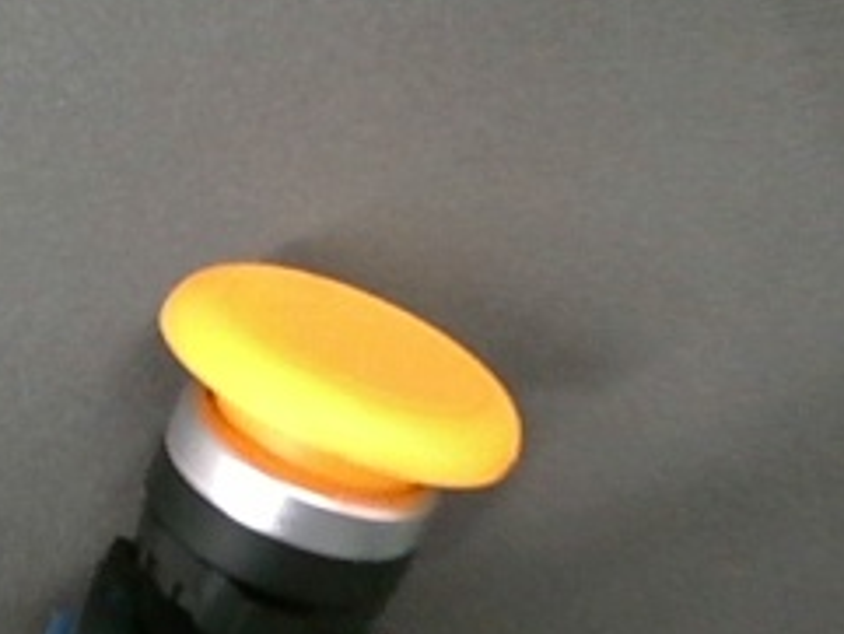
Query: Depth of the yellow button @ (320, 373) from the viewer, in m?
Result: About 0.141 m.
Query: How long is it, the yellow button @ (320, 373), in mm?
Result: Roughly 41 mm at its longest.
